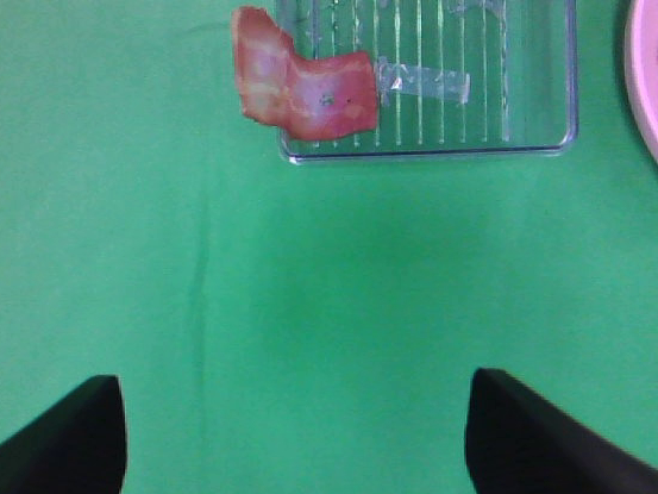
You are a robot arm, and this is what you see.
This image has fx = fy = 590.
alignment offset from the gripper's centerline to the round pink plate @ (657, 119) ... Right by 175 mm, then up by 35 mm.
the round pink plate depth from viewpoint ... 281 mm.
